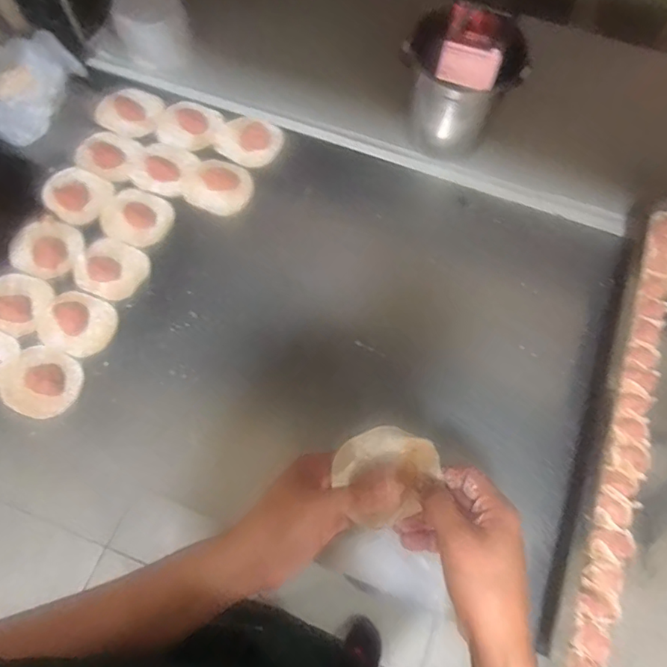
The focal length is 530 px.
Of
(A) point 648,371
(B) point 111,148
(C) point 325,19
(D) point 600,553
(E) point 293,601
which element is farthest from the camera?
(E) point 293,601

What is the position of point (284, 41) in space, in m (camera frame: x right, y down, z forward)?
(-0.077, -0.458, 0.827)

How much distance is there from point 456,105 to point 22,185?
0.607 metres

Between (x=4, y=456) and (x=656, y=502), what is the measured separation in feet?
5.522

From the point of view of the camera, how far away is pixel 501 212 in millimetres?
654

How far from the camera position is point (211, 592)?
36.3 centimetres

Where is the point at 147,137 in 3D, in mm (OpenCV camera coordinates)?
(-242, -256, 687)

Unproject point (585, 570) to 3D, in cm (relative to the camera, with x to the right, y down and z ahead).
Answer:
(23.4, 21.9, 48.9)

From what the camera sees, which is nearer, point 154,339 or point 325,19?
point 154,339

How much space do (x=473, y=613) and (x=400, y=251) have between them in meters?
0.407

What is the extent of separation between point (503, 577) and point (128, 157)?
63.2 cm

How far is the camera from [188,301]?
0.612 meters

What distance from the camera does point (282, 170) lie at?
0.673 m

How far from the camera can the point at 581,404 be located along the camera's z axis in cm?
57.6

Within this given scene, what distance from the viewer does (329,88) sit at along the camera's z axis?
868mm

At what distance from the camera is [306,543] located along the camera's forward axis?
37.7 cm

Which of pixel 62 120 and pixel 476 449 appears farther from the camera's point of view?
pixel 62 120

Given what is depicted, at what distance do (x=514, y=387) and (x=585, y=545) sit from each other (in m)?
0.171

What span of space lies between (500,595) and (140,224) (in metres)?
0.549

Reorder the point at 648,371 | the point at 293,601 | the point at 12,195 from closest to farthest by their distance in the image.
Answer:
the point at 648,371 < the point at 12,195 < the point at 293,601

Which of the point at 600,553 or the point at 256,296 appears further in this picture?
the point at 256,296

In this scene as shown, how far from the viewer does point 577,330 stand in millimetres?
608

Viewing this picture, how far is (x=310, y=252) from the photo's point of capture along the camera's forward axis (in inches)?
24.99
